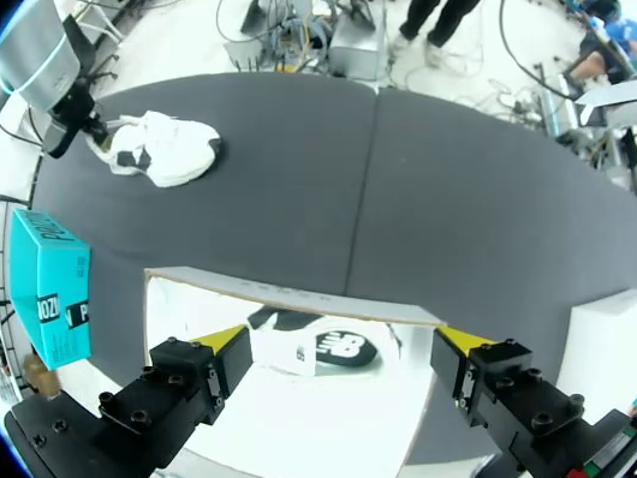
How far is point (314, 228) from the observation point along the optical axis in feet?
1.19

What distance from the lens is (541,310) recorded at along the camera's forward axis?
315mm

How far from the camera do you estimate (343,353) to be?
11.88 inches

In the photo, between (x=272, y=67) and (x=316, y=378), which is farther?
(x=272, y=67)

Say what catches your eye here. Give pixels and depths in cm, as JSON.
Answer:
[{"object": "boxed shoe", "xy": [331, 351], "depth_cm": 30.5}]

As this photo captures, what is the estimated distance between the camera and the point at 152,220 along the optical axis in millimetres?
392

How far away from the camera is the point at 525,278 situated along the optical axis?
32.4 cm

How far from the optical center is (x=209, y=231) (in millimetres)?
379

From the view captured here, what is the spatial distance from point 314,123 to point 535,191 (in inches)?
16.34

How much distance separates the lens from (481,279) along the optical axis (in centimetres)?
33.4

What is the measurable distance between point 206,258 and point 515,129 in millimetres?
600

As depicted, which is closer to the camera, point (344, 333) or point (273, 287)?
point (344, 333)

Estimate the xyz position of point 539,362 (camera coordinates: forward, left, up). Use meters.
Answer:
(0.306, -0.416, -0.246)

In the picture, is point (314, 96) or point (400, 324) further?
point (314, 96)

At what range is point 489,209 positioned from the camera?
339mm

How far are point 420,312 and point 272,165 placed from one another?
0.30 metres

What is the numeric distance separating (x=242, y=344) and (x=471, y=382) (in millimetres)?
98

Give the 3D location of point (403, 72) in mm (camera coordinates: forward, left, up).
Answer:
(1140, -450, 936)
